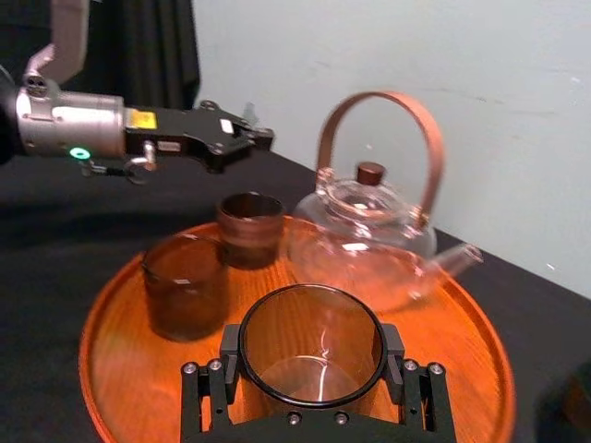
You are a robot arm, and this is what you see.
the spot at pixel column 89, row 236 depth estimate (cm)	41.7
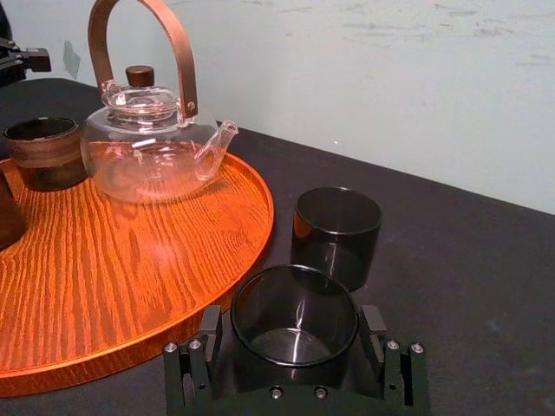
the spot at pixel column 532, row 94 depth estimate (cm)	34.3
